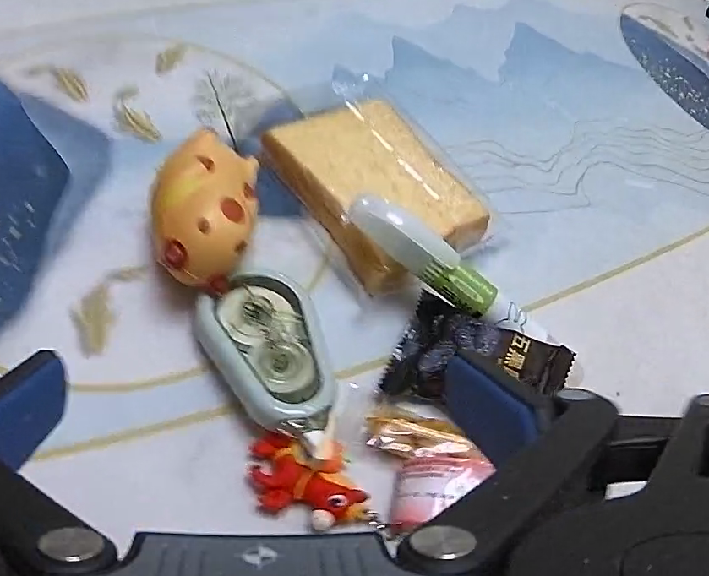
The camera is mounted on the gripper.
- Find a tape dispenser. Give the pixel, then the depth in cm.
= (269, 345), 26 cm
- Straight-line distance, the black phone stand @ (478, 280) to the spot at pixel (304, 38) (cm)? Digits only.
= not in frame
